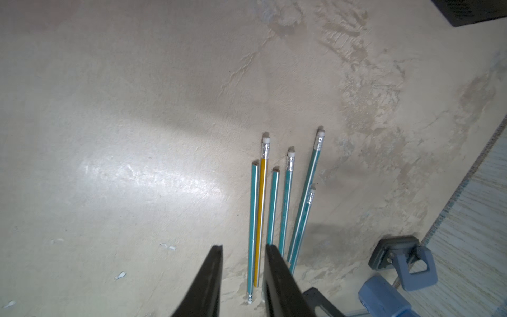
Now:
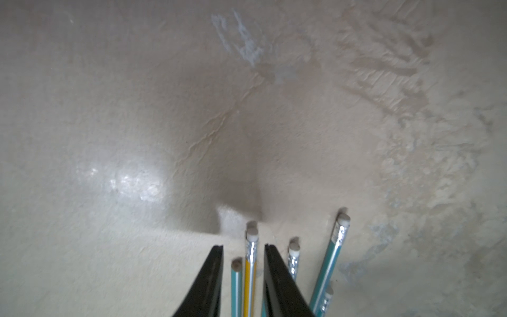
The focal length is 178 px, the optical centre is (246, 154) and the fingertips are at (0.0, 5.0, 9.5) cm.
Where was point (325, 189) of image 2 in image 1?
[310, 111]
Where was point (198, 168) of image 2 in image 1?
[235, 90]
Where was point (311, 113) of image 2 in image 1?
[301, 57]
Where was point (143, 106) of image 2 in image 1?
[206, 45]
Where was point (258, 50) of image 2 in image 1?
[272, 14]
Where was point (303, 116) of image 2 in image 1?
[296, 58]
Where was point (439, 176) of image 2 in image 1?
[377, 107]
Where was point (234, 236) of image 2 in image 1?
[254, 142]
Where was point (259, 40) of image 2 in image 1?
[273, 7]
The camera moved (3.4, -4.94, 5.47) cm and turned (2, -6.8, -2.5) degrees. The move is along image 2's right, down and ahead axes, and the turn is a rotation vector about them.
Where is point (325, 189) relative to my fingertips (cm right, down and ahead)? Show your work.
Match in image 1: (310, 111)
Lens distortion: small, but non-square pixels can throw off triangulation
Depth ≈ 10.7 cm
Right of the camera ≈ 4.8 cm
Down from the camera ≈ 1.9 cm
From the fingertips = (right, down, depth) - fingertips = (4.8, 1.9, 10.7) - (0.0, 5.0, 9.5) = (4.8, -3.1, 1.2) cm
Between the fingers? no
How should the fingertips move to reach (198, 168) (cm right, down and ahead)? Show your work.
Match in image 1: (235, 90)
Lens distortion: small, but non-square pixels can throw off triangulation
Depth ≈ 8.8 cm
Right of the camera = (x - centre x) · depth / focal length = (198 - 246) · 8.8 / 178 = -2.4 cm
Down from the camera = (y - centre y) · depth / focal length = (168 - 154) · 8.8 / 178 = 0.7 cm
From the fingertips = (right, down, depth) - fingertips = (-2.4, 0.7, 8.8) - (0.0, 5.0, 9.5) = (-2.4, -4.3, -0.7) cm
Between the fingers? no
